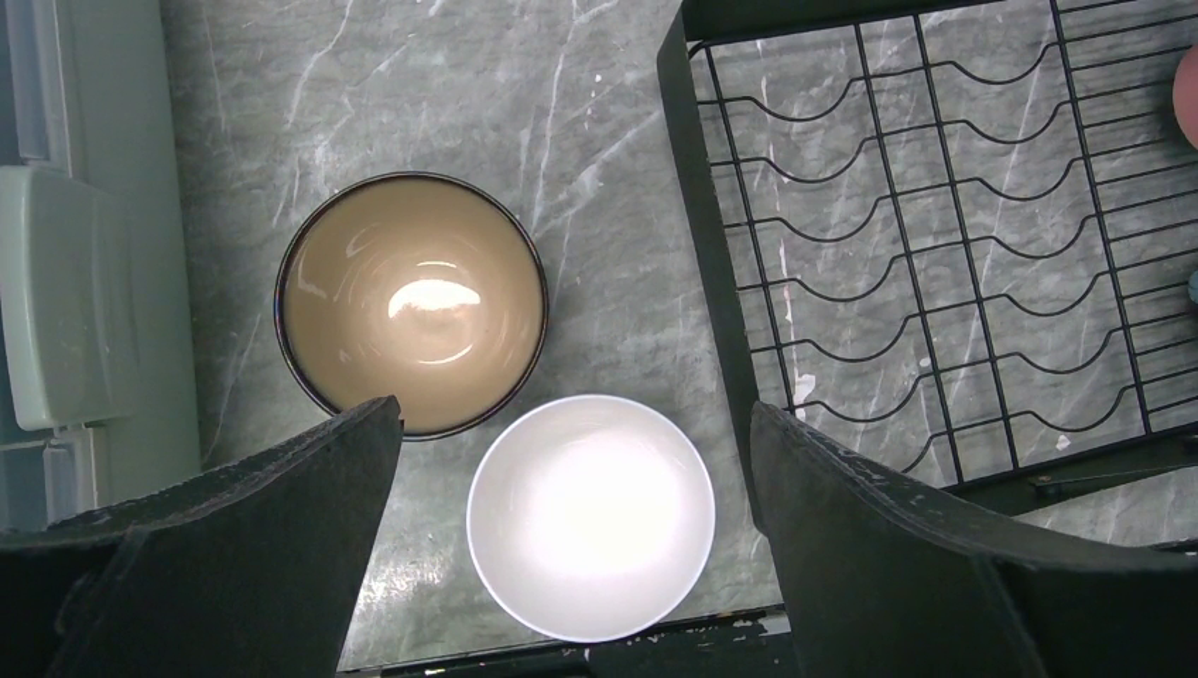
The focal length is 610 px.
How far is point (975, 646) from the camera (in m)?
0.061
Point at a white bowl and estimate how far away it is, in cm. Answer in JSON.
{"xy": [592, 502], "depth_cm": 34.5}
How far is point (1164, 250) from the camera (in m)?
0.394
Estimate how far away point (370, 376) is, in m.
0.304
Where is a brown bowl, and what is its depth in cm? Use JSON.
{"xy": [410, 286], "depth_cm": 33.2}
